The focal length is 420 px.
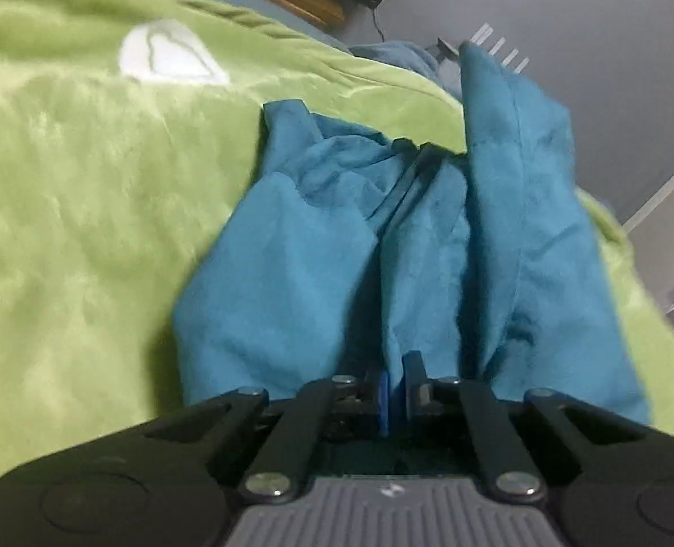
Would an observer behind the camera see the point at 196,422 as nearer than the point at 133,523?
No

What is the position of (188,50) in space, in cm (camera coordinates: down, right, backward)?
(-18.7, -13.3, -31.0)

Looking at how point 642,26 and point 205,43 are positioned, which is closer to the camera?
point 205,43

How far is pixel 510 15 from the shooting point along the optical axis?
1.572m

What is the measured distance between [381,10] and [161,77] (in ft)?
5.485

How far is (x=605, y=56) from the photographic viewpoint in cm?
166.7

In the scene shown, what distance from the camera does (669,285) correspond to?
1.887 meters

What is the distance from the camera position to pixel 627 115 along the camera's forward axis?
1905mm

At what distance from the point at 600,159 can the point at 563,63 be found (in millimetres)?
710

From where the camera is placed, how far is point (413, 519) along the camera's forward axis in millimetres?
56

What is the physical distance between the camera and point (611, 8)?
58.13 inches

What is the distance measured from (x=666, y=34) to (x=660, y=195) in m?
1.242

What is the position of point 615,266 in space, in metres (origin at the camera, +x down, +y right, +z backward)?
(-0.008, 0.514, -0.664)

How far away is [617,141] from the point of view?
6.658 feet

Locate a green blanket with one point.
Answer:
[40,220]

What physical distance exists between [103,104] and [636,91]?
2.590 meters

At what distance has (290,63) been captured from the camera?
40.1 centimetres

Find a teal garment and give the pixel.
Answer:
(279, 289)

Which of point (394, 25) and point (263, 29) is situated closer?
point (263, 29)
